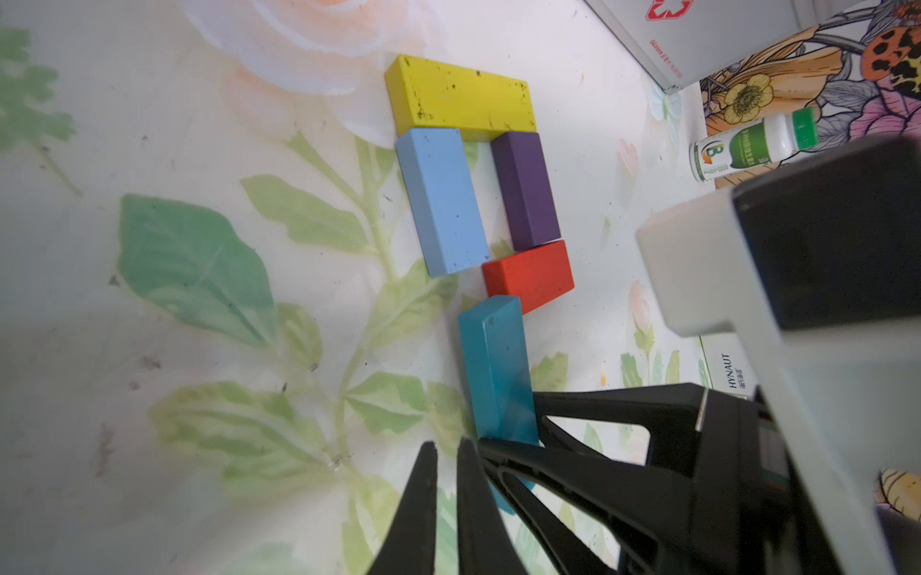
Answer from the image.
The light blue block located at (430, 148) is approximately 3.1 centimetres in width.
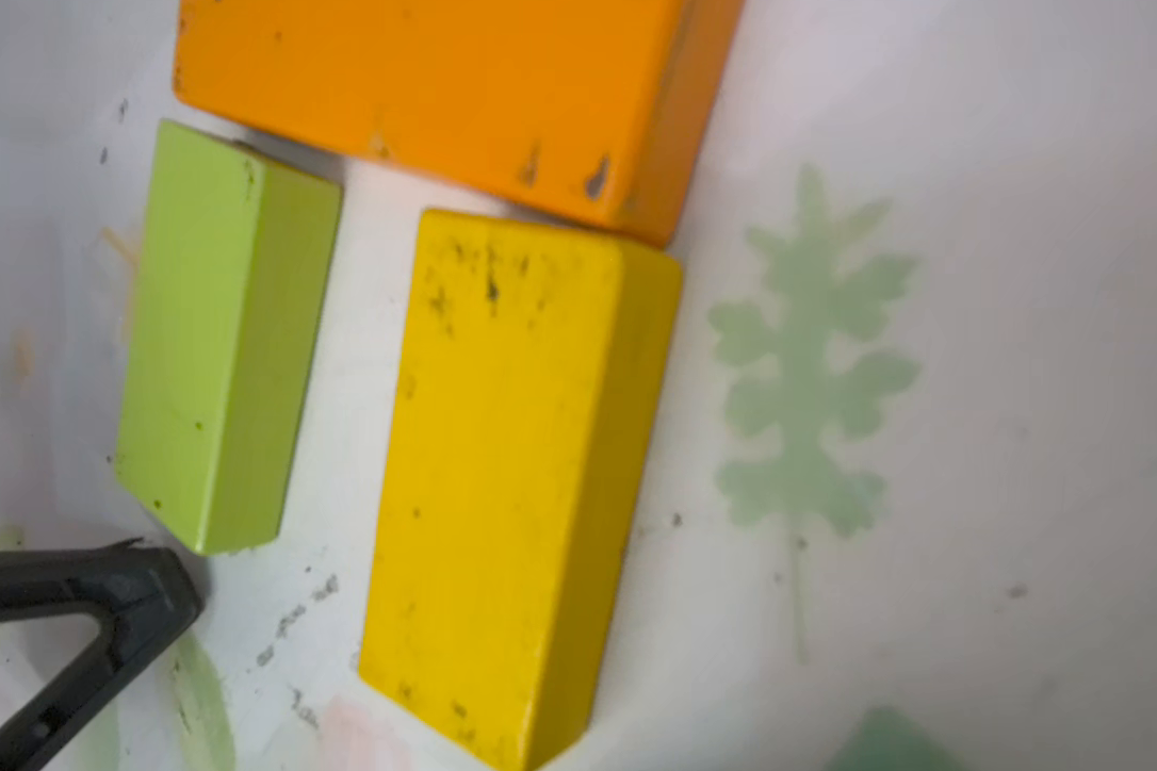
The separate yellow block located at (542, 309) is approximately 3.1 centimetres in width.
